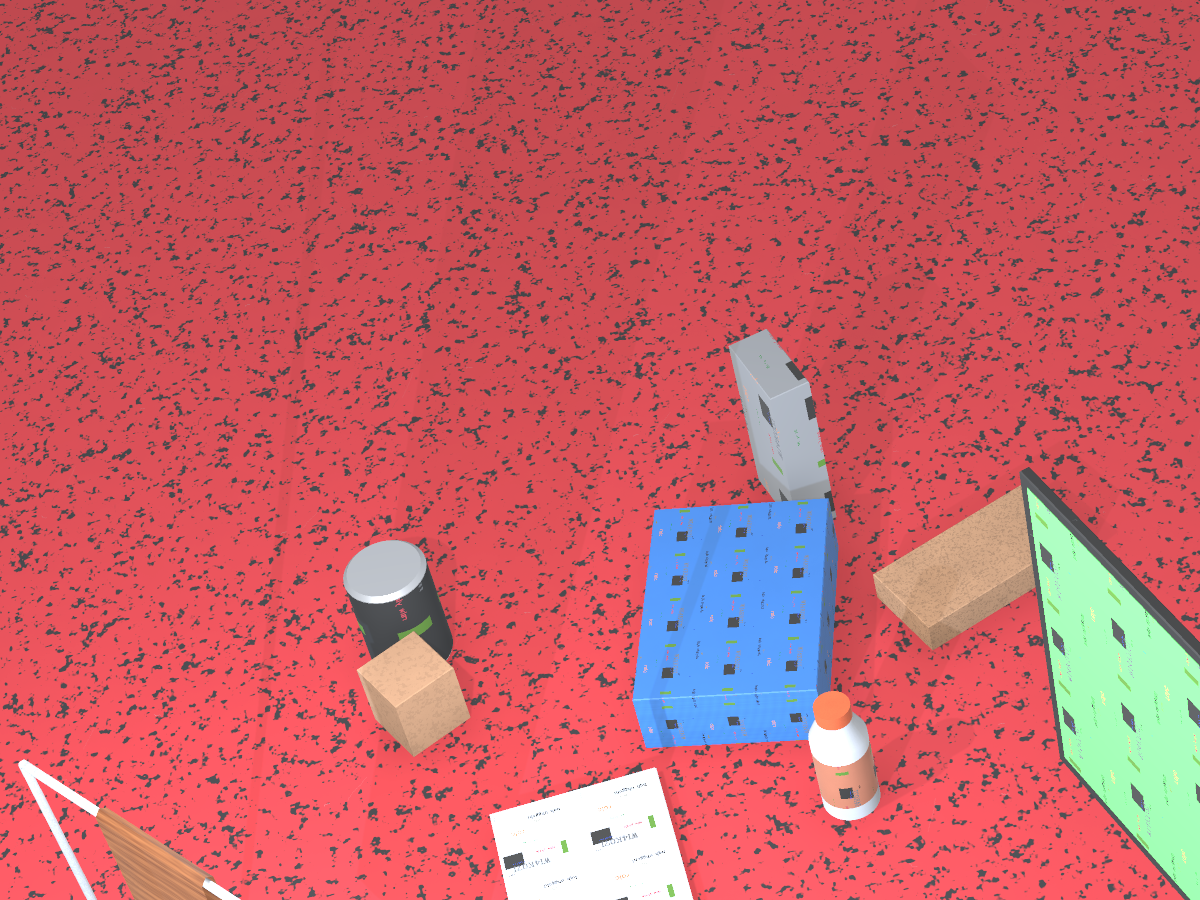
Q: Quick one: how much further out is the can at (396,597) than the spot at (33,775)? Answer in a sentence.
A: My estimate is 0.57 meters.
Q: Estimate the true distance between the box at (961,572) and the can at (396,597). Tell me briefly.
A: roughly 0.48 meters
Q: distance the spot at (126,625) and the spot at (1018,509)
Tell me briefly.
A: Looks like 0.82 meters.
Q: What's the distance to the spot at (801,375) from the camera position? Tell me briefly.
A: Close to 2.61 meters.
